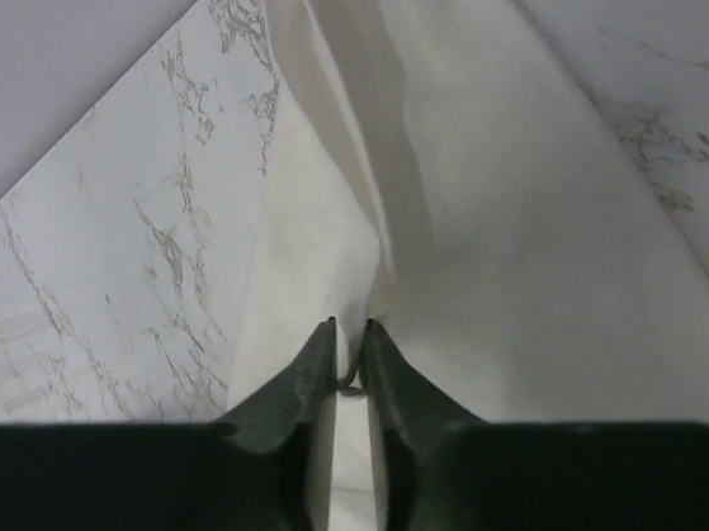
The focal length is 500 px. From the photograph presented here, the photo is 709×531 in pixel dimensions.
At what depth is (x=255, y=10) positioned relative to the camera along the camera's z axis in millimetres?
173

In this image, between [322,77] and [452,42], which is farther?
[322,77]

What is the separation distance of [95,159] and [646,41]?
0.801 feet

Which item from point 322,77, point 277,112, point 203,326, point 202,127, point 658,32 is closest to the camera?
point 658,32

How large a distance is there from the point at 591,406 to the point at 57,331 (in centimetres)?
31.8

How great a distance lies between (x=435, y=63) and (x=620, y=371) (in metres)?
0.094

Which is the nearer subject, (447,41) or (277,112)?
(447,41)

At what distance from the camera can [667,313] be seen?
0.381ft

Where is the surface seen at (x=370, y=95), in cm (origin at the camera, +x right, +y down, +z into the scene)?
(0.5, -4.9, 14.4)

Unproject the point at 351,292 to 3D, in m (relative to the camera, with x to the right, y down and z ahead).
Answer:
(-0.001, 0.009, 0.163)

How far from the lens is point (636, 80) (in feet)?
0.370

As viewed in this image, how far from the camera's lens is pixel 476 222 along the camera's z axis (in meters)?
0.137

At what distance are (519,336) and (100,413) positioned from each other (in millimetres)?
276

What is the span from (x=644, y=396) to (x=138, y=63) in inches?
8.94

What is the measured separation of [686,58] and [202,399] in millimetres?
226

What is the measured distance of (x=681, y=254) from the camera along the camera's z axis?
0.113 meters

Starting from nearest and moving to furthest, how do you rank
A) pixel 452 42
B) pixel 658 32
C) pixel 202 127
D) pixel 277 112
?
pixel 658 32
pixel 452 42
pixel 277 112
pixel 202 127

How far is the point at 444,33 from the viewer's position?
0.130 metres

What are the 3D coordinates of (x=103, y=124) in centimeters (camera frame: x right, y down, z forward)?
(-12.4, -6.9, 24.3)

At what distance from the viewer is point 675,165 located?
112mm

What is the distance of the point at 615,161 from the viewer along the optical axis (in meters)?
0.116

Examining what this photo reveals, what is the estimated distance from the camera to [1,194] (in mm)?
336
